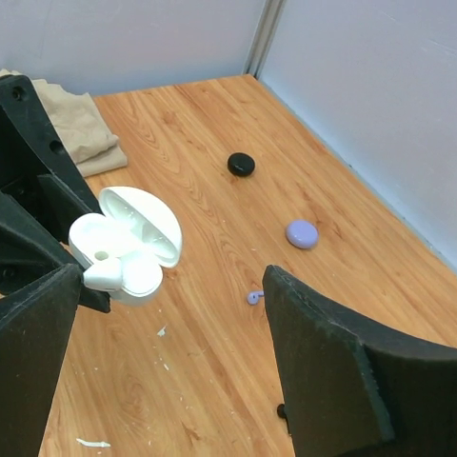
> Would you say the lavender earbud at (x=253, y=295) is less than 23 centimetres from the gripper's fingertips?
No
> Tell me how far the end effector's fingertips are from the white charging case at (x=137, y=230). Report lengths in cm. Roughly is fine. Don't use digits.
Three centimetres
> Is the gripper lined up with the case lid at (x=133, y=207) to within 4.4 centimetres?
Yes
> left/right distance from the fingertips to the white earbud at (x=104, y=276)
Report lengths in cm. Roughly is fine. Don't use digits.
Left: three centimetres
